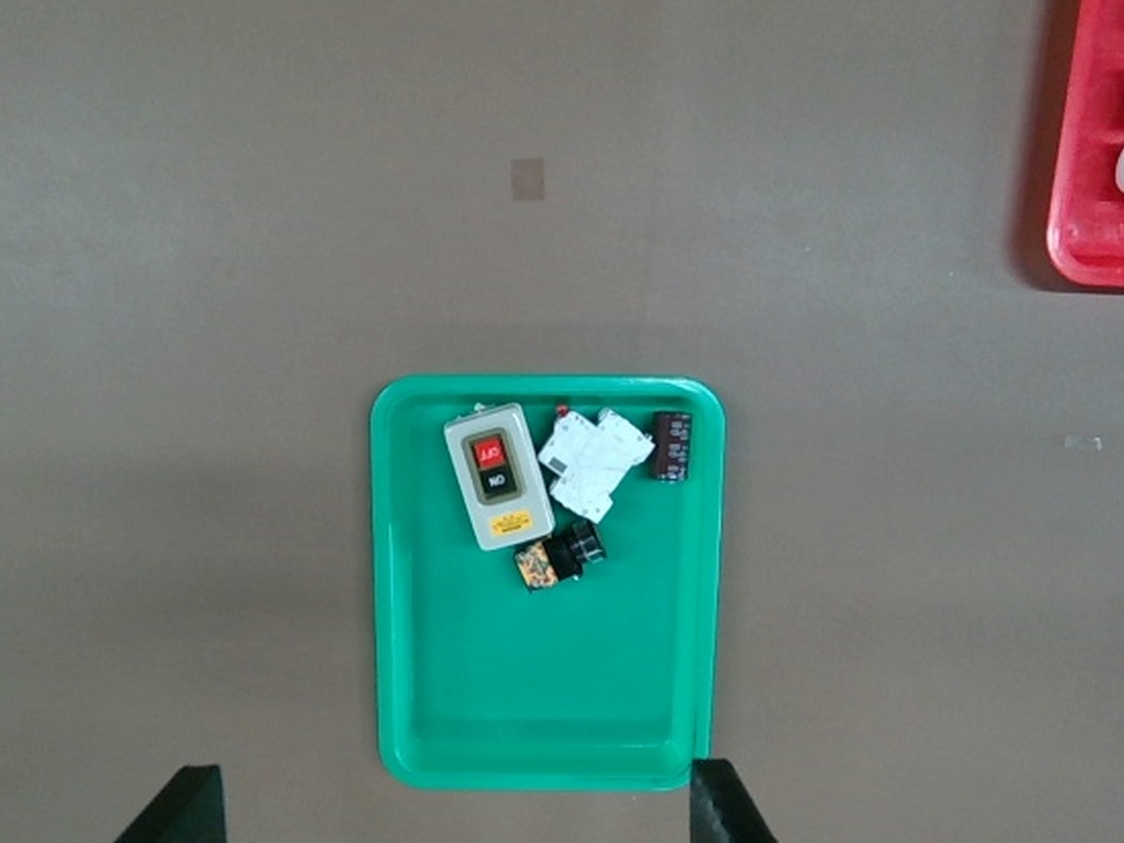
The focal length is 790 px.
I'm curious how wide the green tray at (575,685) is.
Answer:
26.7 centimeters
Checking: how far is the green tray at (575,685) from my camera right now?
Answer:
65.0 centimeters
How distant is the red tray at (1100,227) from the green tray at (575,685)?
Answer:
53.2 centimeters
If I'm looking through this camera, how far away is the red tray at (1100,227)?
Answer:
58.4 centimeters
